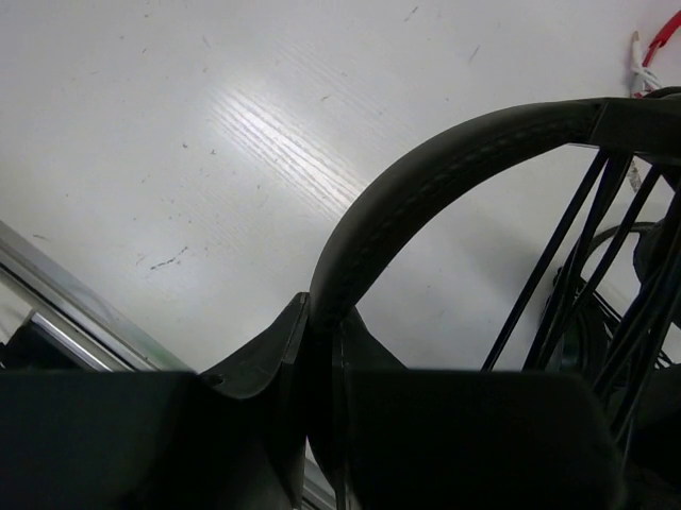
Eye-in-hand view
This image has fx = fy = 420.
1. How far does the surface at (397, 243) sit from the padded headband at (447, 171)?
0.020 m
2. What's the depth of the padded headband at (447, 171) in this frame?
0.093 m
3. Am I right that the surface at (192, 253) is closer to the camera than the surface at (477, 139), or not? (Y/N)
N
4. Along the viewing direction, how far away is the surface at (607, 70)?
0.355 m
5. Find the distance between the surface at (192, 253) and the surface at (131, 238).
0.058 m
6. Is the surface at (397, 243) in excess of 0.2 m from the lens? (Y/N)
N
